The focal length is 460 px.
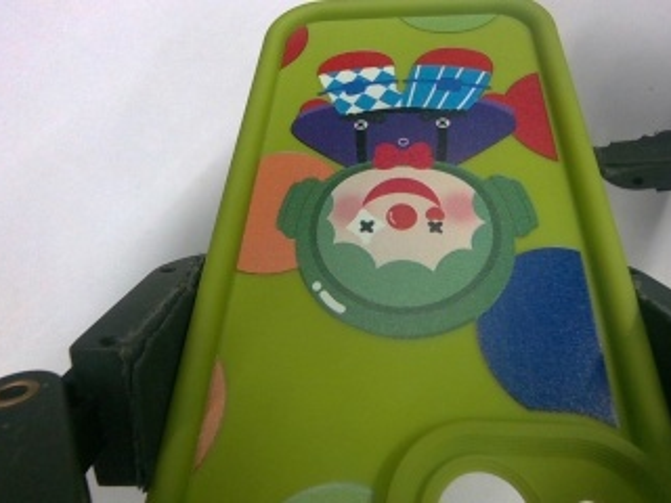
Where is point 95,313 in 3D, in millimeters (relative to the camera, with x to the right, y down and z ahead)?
(-88, 23, 169)

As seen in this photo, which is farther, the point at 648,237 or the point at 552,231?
the point at 648,237

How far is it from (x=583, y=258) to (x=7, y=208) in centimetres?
20.9

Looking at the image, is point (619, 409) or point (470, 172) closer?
point (619, 409)

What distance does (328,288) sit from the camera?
0.072m

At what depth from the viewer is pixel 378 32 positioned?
0.104 metres

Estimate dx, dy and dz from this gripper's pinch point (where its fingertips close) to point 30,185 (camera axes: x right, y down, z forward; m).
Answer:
(-0.141, -0.034, 0.080)

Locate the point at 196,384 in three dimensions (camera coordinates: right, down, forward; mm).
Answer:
(-20, 19, 65)

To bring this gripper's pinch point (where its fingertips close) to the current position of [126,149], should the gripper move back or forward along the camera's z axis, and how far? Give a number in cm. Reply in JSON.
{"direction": "forward", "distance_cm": 8.9}

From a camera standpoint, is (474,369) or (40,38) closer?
(474,369)

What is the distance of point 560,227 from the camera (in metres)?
0.073

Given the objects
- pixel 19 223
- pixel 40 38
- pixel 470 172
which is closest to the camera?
pixel 470 172

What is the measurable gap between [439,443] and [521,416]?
0.012 m

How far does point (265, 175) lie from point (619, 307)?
0.205 feet

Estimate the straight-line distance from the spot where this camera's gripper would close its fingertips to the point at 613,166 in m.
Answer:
0.087

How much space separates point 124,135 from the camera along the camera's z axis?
205 mm

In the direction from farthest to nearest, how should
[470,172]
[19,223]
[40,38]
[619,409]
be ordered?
1. [40,38]
2. [19,223]
3. [470,172]
4. [619,409]

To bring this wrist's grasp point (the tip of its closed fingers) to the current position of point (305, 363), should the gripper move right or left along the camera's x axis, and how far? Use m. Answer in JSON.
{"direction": "left", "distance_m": 0.018}

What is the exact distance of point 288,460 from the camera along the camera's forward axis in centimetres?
6.0

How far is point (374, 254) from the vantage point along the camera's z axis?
73 millimetres

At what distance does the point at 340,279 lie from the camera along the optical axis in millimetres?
72

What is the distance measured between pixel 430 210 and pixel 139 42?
215 millimetres

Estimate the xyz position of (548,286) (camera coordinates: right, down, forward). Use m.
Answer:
(0.032, 0.005, 0.068)

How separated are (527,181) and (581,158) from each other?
1.1 centimetres

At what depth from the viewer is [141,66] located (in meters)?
0.223

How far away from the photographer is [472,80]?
9.2cm

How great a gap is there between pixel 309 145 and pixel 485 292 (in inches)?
1.70
